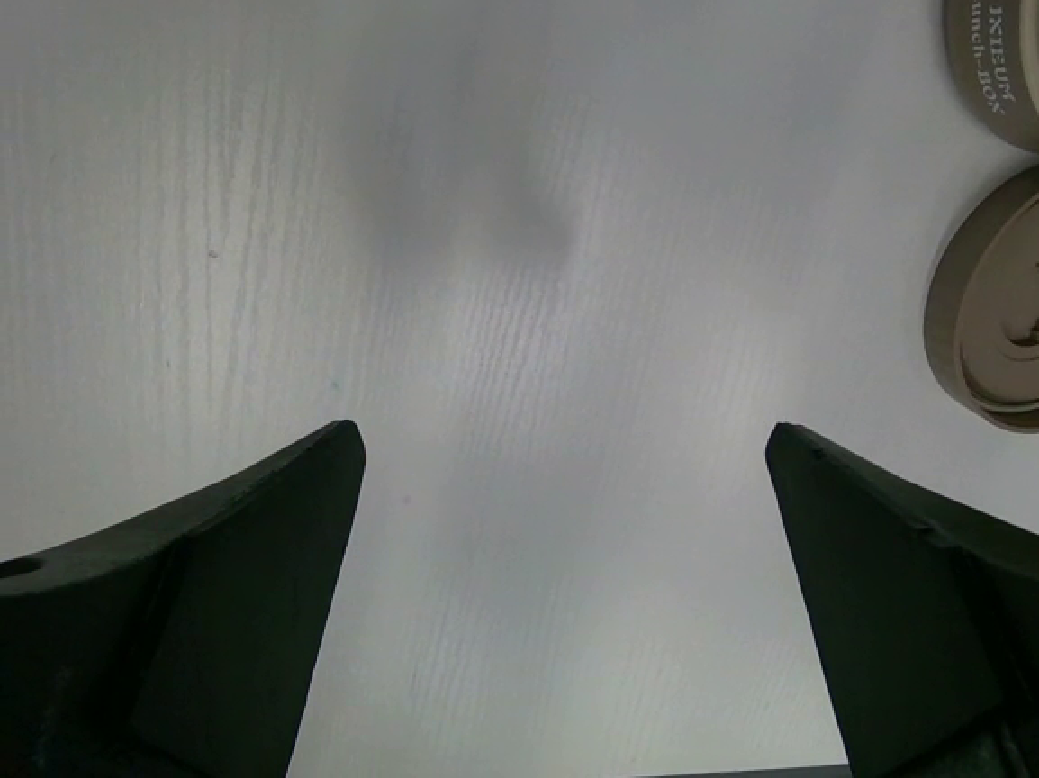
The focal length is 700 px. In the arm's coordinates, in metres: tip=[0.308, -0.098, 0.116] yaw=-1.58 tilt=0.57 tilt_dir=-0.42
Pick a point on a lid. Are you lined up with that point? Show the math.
Lid: at (1038, 317)
Where the gripper would land: (498, 308)
Gap right in the picture: about 0.234 m
Gap up in the picture: about -0.018 m
Picture right, in the arm's axes = (cos(yaw), sin(yaw)) = (cos(-1.58), sin(-1.58)) = (-0.009, -1.000)
Picture up, in the arm's axes = (-sin(yaw), cos(yaw)) = (1.000, -0.009)
Move = gap right * picture right + gap up * picture up = 0.234 * (-0.009, -1.000) + (-0.018) * (1.000, -0.009) = (-0.020, -0.234) m
Target = tip + move = (0.308, -0.098) + (-0.020, -0.234) = (0.288, -0.332) m
Length of the move = sqrt((-0.020)^2 + (-0.234)^2) = 0.235 m
Lined up (within 0.02 m)? 0.235 >= 0.02, so no
